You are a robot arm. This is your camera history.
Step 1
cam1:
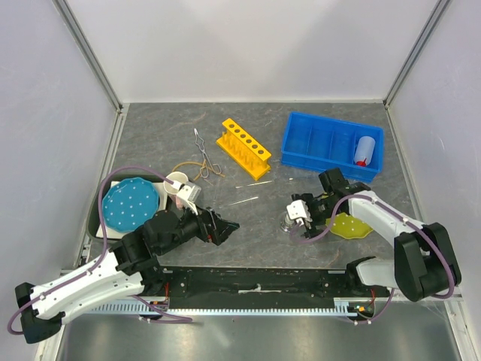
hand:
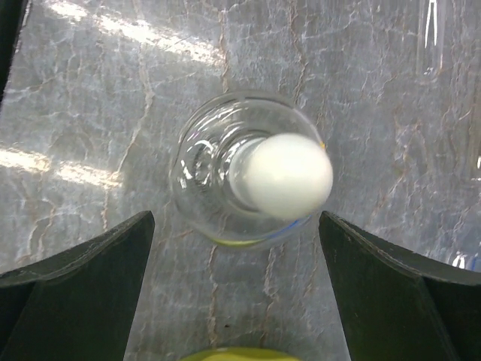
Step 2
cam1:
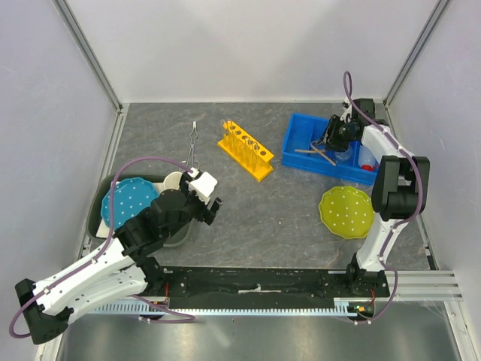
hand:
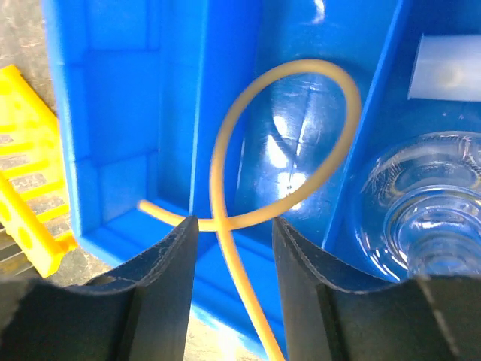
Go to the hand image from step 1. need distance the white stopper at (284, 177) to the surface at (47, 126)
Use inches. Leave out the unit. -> 5.9
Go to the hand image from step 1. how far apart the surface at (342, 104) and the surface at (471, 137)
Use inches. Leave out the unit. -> 4.3
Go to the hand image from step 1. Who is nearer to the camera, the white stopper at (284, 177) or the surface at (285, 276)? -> white stopper at (284, 177)
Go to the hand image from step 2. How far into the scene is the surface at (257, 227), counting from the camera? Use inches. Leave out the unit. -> 9.1
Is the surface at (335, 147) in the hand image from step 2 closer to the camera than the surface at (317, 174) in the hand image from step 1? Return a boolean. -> False
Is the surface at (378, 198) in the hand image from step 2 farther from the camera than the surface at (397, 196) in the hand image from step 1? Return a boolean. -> False
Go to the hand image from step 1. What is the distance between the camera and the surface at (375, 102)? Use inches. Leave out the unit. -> 7.9
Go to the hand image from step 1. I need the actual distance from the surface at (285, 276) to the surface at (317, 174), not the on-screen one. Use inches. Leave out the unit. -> 5.3
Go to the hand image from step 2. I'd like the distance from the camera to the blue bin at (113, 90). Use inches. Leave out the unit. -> 7.9
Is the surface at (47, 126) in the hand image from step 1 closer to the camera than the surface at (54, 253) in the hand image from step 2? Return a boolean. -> True
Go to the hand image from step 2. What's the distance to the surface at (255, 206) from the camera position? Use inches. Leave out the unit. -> 9.0
